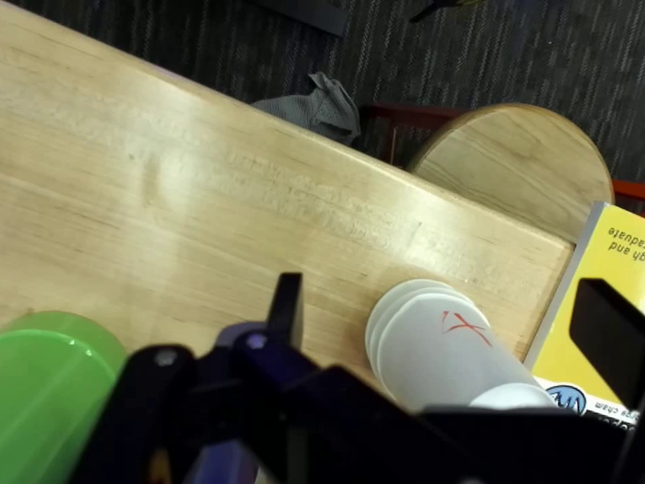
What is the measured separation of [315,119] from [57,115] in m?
0.933

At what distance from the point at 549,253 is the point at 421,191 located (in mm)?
104

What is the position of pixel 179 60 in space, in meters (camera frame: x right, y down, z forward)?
(-0.320, -0.408, 1.129)

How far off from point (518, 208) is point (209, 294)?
49.6 centimetres

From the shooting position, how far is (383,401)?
8.8 cm

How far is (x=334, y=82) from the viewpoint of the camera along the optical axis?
1163 millimetres

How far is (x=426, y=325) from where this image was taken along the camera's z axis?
0.267 metres

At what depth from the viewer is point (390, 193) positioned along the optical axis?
30.7 cm

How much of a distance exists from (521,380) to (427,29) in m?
1.150

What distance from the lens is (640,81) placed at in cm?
131.6

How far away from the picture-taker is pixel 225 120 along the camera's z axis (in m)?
0.286

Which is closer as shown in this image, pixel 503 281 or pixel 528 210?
pixel 503 281

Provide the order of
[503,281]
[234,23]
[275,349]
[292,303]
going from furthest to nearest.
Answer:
[234,23]
[503,281]
[292,303]
[275,349]

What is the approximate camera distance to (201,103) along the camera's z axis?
28.2cm

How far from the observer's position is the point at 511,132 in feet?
2.090

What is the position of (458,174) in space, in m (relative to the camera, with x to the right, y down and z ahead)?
(0.179, -0.089, 0.640)

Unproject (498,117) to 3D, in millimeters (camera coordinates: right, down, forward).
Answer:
(230, -162, 630)

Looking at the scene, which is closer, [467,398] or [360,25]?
[467,398]

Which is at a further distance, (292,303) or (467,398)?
(467,398)

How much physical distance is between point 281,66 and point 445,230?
952mm

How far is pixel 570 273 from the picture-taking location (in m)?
0.332

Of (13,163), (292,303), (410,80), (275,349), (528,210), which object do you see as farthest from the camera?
(410,80)

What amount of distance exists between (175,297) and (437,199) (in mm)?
174
